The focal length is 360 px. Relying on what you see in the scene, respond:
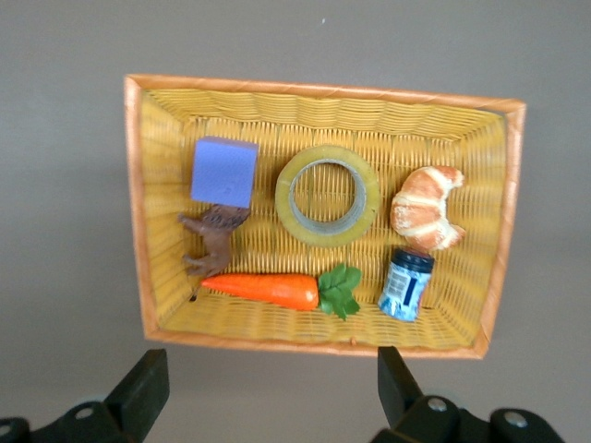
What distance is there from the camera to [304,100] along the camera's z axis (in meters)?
0.35

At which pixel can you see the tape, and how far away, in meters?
[328,194], 0.429 meters

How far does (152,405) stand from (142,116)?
294mm

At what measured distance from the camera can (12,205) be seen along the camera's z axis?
0.43 meters

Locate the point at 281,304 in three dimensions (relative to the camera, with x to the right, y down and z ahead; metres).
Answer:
(-0.020, 0.097, 0.428)

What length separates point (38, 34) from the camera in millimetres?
391

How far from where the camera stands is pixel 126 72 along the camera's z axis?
0.40 m

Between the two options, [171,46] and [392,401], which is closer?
[392,401]

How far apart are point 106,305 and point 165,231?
0.15 meters

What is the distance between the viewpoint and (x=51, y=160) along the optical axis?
41.9 cm

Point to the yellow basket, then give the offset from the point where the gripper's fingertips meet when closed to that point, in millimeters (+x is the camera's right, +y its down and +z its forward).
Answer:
[139,204], offset (-149, -79, 197)

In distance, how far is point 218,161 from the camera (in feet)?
1.15

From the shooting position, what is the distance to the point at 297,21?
0.39 metres

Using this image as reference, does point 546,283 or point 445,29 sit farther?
point 546,283

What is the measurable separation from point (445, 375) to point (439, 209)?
24.3 centimetres

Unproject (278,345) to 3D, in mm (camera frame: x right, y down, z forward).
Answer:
(-22, 139, 404)

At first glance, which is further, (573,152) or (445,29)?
(573,152)

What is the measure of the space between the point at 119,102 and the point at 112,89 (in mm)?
17

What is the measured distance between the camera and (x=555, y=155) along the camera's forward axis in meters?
0.42
